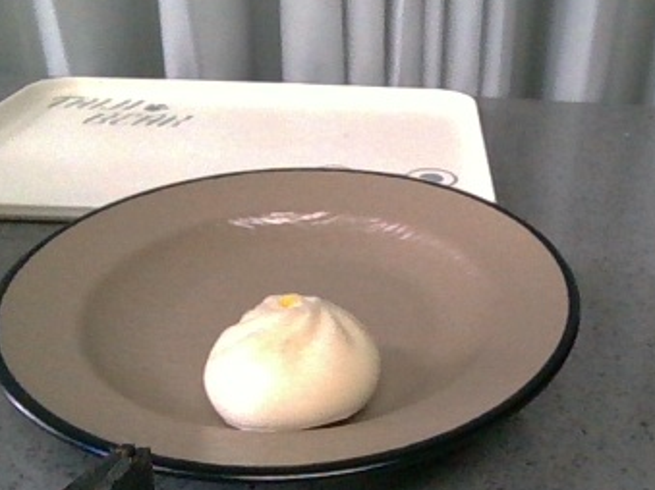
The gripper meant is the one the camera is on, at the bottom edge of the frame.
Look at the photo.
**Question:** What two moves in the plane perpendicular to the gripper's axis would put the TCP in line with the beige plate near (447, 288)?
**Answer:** Right 0.02 m, down 0.10 m.

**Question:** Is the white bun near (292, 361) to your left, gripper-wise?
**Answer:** Yes.

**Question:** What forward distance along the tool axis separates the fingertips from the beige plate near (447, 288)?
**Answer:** Around 0.23 m.

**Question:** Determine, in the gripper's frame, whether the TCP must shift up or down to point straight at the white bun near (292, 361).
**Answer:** Down.

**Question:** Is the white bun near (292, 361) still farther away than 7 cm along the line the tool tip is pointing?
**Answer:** Yes.

